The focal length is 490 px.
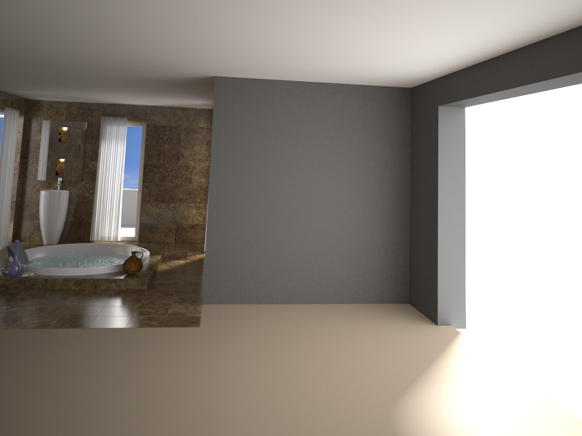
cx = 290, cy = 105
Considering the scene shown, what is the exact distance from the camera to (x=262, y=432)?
286cm

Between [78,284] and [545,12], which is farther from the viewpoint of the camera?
[78,284]

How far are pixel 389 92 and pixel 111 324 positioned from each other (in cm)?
381

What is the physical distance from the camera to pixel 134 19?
337cm

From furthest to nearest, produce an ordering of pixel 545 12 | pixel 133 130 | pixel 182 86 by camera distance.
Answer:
pixel 133 130 > pixel 182 86 > pixel 545 12

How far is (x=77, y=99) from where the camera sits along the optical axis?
850 cm

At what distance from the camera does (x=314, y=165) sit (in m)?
5.63

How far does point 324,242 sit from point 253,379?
216cm

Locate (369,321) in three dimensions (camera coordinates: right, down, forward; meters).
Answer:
(0.79, 2.18, 4.93)

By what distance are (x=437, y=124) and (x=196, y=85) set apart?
10.0 ft

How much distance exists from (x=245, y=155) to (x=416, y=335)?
8.22 ft

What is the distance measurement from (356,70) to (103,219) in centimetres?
606

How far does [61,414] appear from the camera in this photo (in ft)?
9.76

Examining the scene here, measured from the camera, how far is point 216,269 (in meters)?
5.35

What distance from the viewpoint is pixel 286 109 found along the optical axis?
5.65 metres

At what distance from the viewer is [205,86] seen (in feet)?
21.1

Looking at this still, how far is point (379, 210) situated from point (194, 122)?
4.65 metres

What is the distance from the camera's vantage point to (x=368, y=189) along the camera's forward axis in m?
5.69

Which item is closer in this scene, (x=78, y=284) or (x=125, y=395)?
(x=125, y=395)

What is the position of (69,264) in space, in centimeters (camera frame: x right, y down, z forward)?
(-295, 213, 655)

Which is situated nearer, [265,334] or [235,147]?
[265,334]

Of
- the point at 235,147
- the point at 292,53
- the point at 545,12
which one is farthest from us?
the point at 235,147

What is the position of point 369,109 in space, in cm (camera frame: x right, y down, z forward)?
(93, 6, 579)
